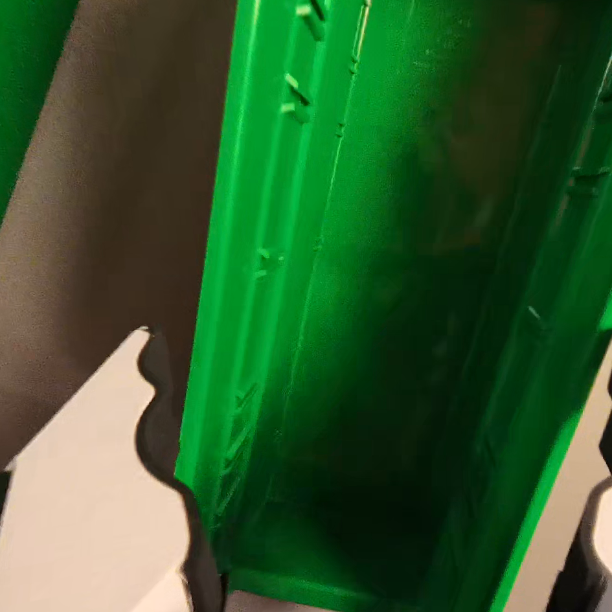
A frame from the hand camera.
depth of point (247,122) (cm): 13.2
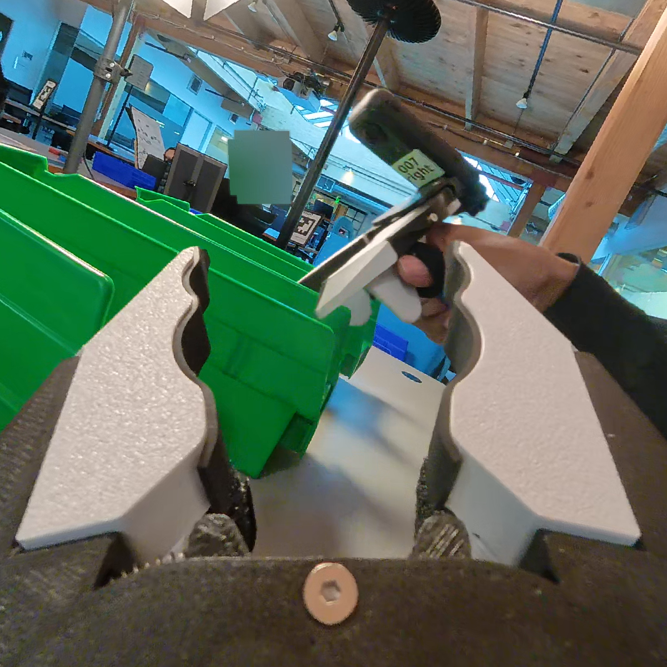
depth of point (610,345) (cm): 34.2
